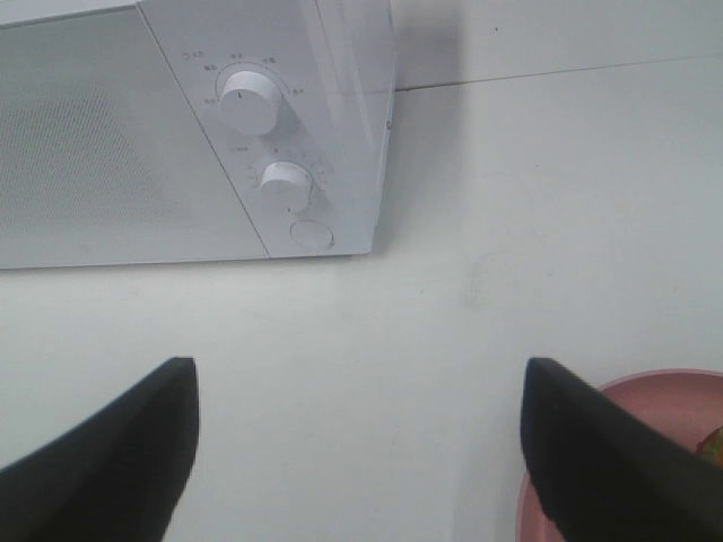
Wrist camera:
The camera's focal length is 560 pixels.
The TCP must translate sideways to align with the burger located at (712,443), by 19 centimeters right.
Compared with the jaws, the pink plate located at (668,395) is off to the right.
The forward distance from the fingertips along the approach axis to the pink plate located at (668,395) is 20 centimeters.
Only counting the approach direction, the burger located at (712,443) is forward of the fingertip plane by 14 centimeters.
